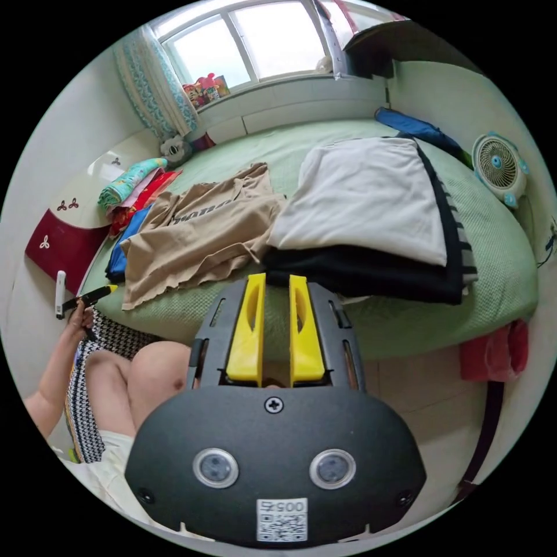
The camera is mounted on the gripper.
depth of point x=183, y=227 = 421 millimetres
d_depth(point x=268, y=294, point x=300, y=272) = 45 millimetres
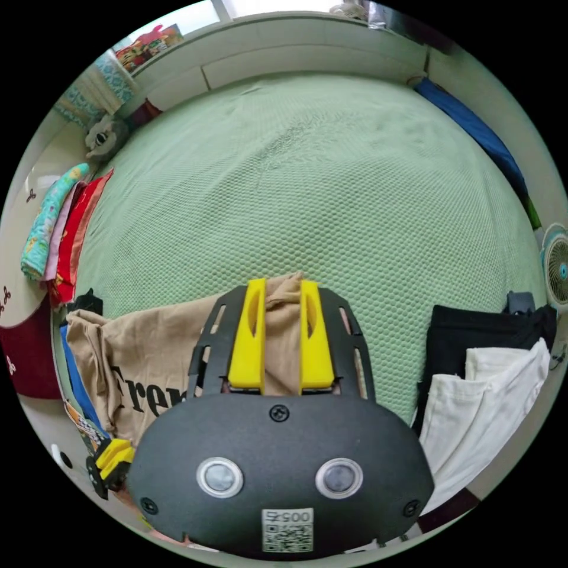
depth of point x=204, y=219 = 218 millimetres
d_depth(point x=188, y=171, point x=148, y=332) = 83 millimetres
